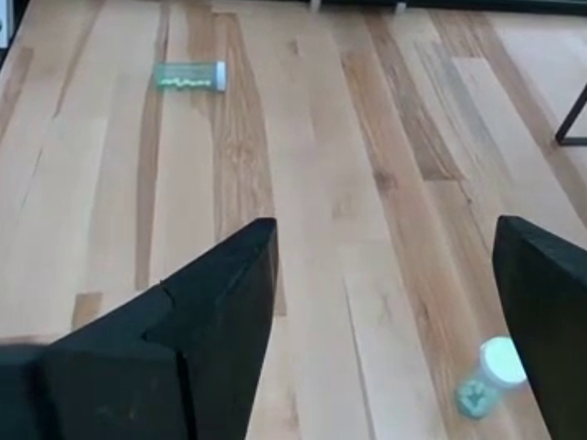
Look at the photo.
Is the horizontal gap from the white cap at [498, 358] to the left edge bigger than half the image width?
yes
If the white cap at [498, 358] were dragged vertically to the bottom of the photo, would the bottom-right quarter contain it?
yes
